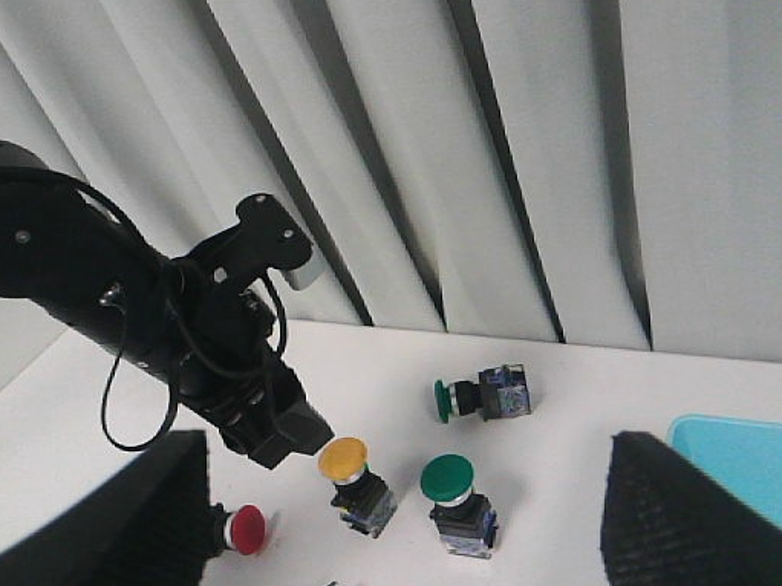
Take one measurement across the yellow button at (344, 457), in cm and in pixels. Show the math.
Physical span ~ 3.7 cm
Endpoints: (320, 470), (364, 448)
Span in the image = sqrt((364 - 320)**2 + (470 - 448)**2) = 49 px
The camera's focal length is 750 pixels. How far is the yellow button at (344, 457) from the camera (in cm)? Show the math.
Distance from the camera = focal length * physical span / span in the image = 750 * 3.7 / 49 = 56.6 cm
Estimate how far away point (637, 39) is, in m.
0.454
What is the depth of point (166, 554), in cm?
9.5
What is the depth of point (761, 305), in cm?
56.3
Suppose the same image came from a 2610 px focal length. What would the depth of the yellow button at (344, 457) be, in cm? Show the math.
Distance from the camera = focal length * physical span / span in the image = 2610 * 3.7 / 49 = 197.1 cm
